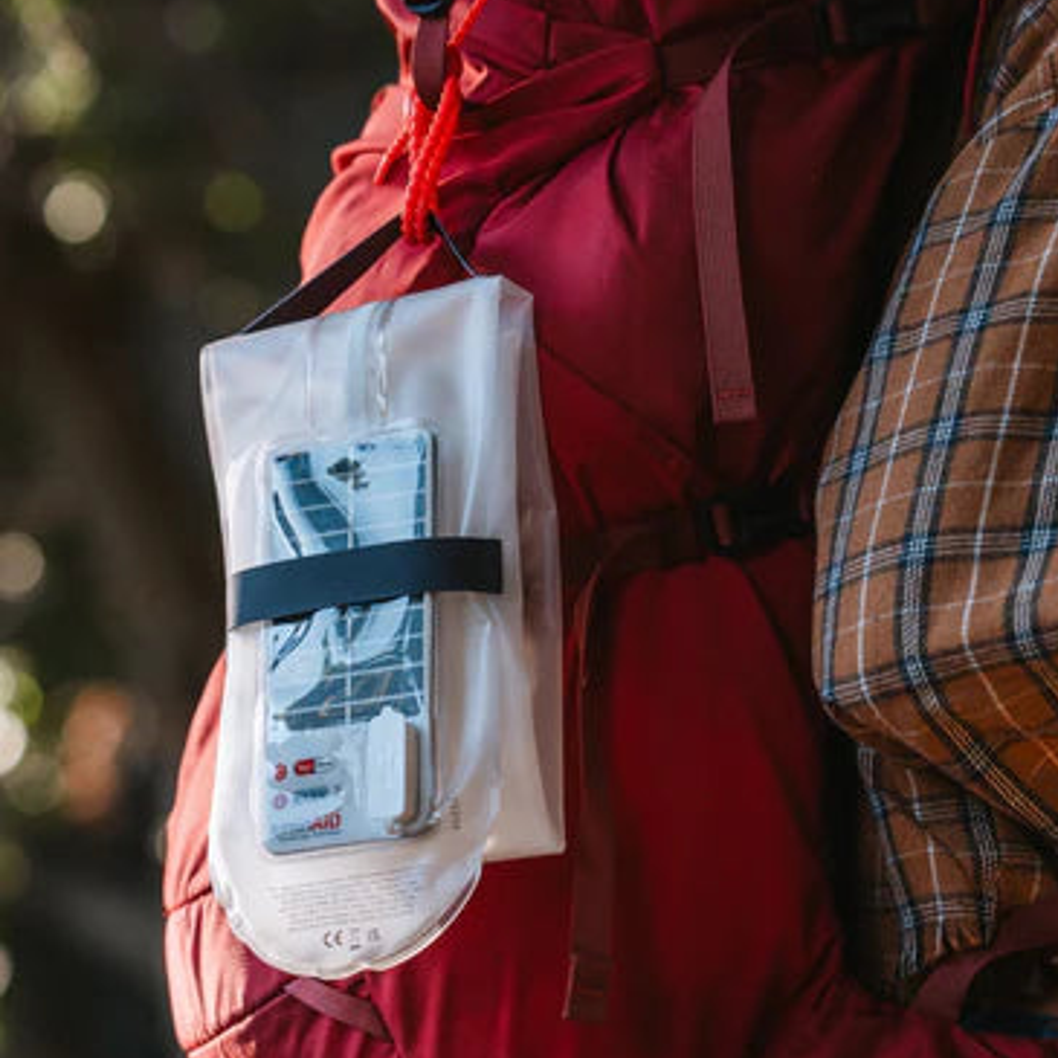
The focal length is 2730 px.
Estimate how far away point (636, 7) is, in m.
0.992
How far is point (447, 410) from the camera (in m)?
0.953
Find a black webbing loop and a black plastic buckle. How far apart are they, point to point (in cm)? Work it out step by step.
Black webbing loop: pixel (366, 578), depth ≈ 92.8 cm
Black plastic buckle: pixel (752, 523), depth ≈ 100.2 cm
Gap across the image ≈ 13.3 cm
Depth gap = 100.2 - 92.8 = 7.4 cm
Straight-line distance = sqrt(gap across the image^2 + depth gap^2) = sqrt(13.3^2 + 7.4^2) = 15.2 cm
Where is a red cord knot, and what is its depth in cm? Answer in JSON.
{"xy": [433, 128], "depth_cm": 99.7}
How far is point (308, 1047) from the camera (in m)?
0.976
